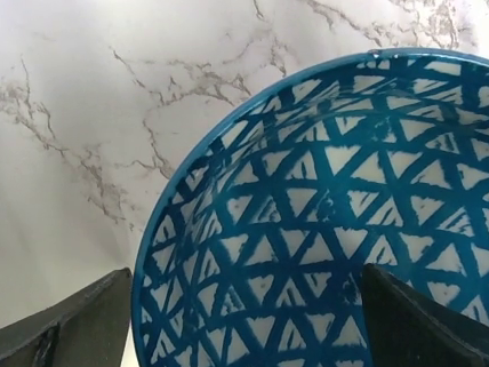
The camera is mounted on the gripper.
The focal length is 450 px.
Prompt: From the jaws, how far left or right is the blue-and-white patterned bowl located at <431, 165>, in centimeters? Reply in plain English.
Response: For the fingers to line up with the blue-and-white patterned bowl located at <431, 165>, the hand should shift 5.5 cm right.

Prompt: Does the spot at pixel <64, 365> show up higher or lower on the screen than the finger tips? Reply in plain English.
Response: The spot at pixel <64, 365> is lower in the picture.

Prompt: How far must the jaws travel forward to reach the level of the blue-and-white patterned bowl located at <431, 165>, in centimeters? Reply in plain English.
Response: To be level with the blue-and-white patterned bowl located at <431, 165>, the gripper must still advance 1.6 cm.

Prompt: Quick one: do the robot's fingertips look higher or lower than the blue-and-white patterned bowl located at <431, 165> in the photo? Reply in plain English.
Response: In the photo, the robot's fingertips appear lower than the blue-and-white patterned bowl located at <431, 165>.

